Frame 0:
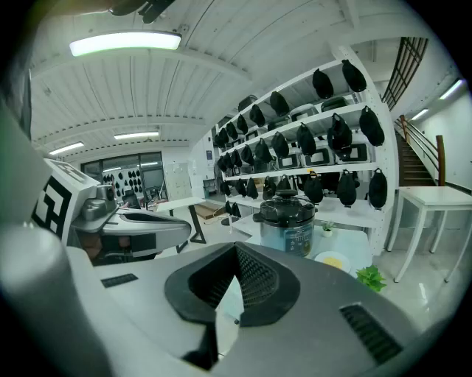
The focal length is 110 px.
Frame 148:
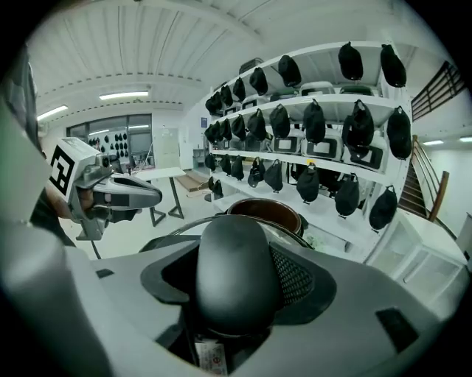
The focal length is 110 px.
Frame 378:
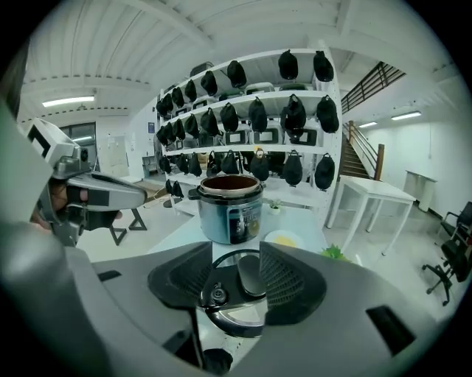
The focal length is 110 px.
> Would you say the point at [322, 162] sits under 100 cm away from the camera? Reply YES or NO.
YES
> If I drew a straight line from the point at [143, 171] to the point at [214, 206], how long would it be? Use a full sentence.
The distance of the point at [143, 171] from the point at [214, 206] is about 450 cm.
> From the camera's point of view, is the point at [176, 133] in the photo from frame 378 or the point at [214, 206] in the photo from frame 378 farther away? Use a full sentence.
Of the point at [214, 206] in the photo from frame 378 and the point at [176, 133] in the photo from frame 378, the one sitting further away is the point at [176, 133] in the photo from frame 378.
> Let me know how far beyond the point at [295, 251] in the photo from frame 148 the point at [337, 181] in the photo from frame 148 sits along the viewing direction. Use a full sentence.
With the point at [295, 251] in the photo from frame 148 set to zero depth, the point at [337, 181] in the photo from frame 148 sits at 107 cm.
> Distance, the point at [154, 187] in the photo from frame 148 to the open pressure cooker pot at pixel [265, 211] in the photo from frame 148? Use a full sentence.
The vector from the point at [154, 187] in the photo from frame 148 to the open pressure cooker pot at pixel [265, 211] in the photo from frame 148 has a length of 37 cm.
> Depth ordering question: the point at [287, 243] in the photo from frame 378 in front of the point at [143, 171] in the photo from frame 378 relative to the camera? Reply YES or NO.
YES
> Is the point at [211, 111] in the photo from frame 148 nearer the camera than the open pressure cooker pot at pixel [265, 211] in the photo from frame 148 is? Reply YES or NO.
NO
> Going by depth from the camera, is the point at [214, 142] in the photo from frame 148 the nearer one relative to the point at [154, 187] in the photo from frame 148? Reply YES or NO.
NO
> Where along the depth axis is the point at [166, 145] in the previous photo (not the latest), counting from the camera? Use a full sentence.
The camera sees the point at [166, 145] in the previous photo (not the latest) at a depth of 350 cm.
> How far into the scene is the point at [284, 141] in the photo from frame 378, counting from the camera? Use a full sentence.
The distance from the camera to the point at [284, 141] in the photo from frame 378 is 96 cm.
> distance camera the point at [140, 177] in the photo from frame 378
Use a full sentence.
The camera is separated from the point at [140, 177] in the photo from frame 378 by 329 cm.
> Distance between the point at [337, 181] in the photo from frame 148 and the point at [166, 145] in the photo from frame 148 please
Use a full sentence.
The distance separating the point at [337, 181] in the photo from frame 148 and the point at [166, 145] in the photo from frame 148 is roughly 468 cm.
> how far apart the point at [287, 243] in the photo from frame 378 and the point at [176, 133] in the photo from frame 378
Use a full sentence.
As the crow flies, the point at [287, 243] in the photo from frame 378 to the point at [176, 133] in the photo from frame 378 is 143 cm.
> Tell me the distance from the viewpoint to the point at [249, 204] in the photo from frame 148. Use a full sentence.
The point at [249, 204] in the photo from frame 148 is at a depth of 42 cm.
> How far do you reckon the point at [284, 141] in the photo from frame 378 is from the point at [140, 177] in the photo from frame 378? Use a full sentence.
The actual distance between the point at [284, 141] in the photo from frame 378 and the point at [140, 177] in the photo from frame 378 is close to 449 cm.
